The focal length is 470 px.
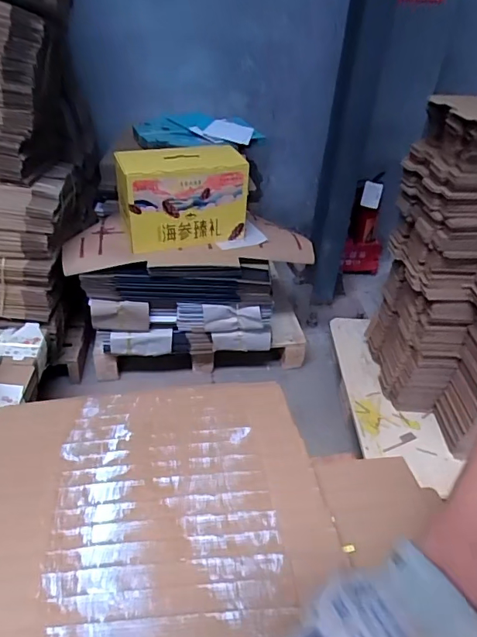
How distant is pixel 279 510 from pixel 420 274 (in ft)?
3.482

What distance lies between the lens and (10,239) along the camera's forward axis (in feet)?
4.470

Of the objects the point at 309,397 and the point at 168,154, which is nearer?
the point at 168,154

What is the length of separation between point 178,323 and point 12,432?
100.8cm

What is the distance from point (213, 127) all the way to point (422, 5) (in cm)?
109.9

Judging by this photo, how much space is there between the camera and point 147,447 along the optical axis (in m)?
0.610

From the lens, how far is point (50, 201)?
4.484 feet

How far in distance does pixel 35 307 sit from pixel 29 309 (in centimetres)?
1.8

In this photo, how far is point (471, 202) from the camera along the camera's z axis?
1270 millimetres

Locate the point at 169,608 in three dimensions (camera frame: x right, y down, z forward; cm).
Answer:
(-6.4, 26.7, 43.3)

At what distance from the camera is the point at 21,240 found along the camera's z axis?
1.369 m

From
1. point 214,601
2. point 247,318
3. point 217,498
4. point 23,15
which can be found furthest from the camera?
point 247,318

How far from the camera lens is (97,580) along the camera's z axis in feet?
1.493

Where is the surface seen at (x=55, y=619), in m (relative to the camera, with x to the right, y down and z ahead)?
(-0.164, 0.270, 0.423)

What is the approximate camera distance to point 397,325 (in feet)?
5.592

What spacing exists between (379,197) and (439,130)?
0.963 m

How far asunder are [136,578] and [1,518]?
17.5 cm

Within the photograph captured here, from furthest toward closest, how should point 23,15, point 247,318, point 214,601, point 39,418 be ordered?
point 247,318
point 23,15
point 39,418
point 214,601

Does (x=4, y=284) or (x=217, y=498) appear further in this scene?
(x=4, y=284)

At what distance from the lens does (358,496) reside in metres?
0.568

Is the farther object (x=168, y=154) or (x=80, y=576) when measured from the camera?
(x=168, y=154)

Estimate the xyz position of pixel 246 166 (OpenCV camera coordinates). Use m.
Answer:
(0.026, -0.478, 1.489)

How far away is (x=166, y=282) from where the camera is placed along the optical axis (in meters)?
1.517
